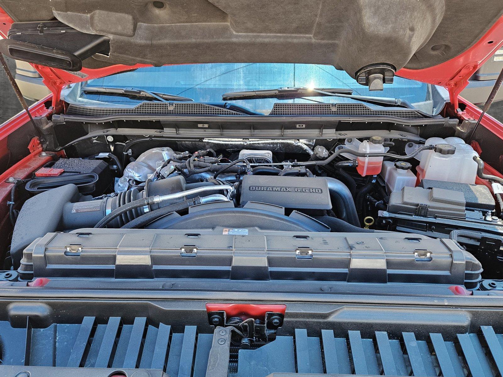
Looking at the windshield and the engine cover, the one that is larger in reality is the windshield.
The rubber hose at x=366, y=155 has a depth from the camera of 1.57 m.
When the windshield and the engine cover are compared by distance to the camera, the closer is the engine cover.
